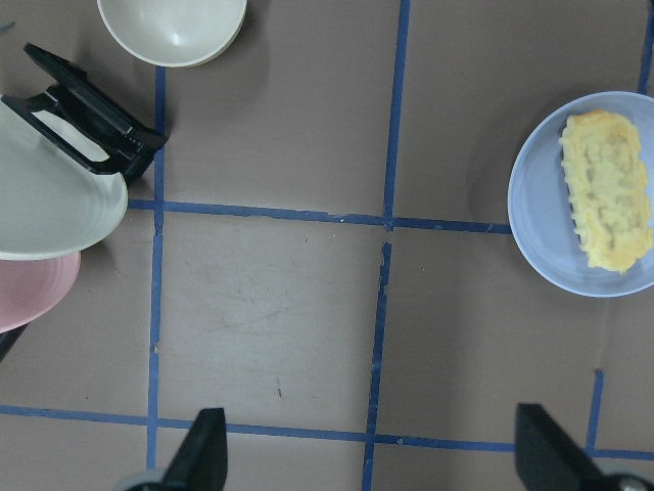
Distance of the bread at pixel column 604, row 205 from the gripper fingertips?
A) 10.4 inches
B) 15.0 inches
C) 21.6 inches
B
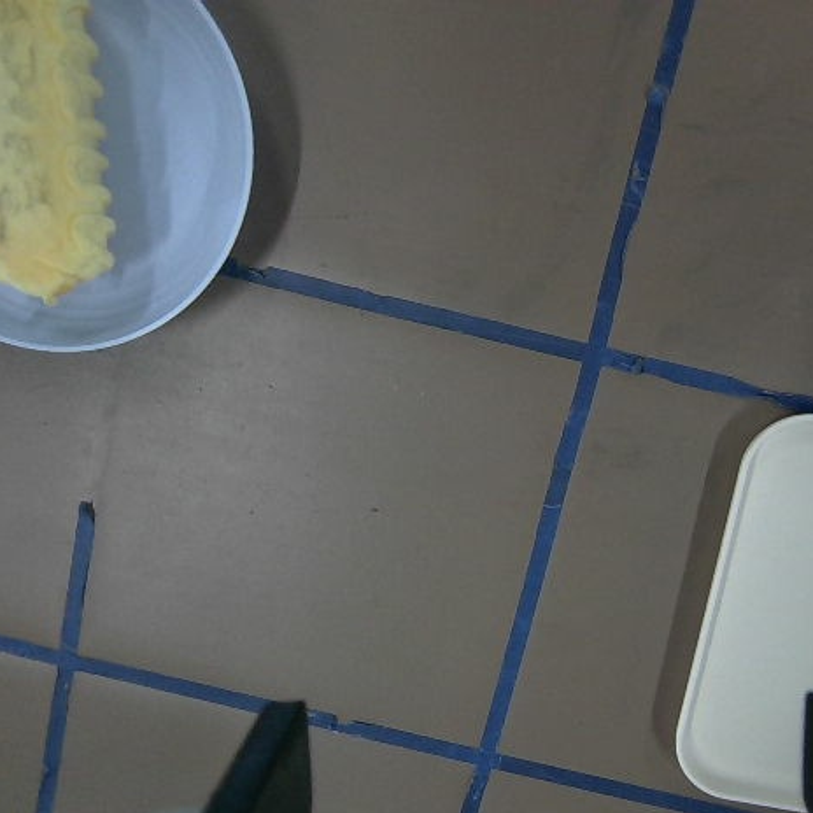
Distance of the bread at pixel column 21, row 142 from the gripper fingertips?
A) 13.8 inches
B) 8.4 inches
A
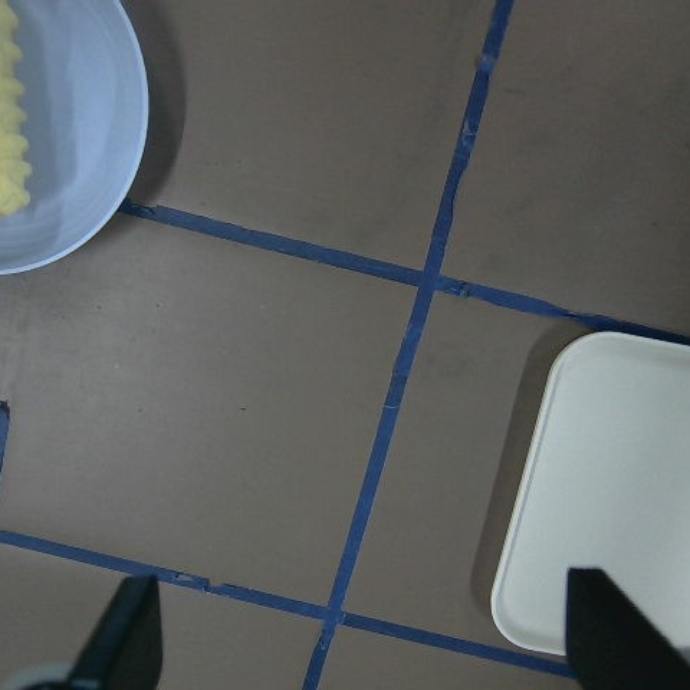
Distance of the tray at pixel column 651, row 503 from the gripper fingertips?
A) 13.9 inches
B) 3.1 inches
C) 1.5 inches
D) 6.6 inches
A
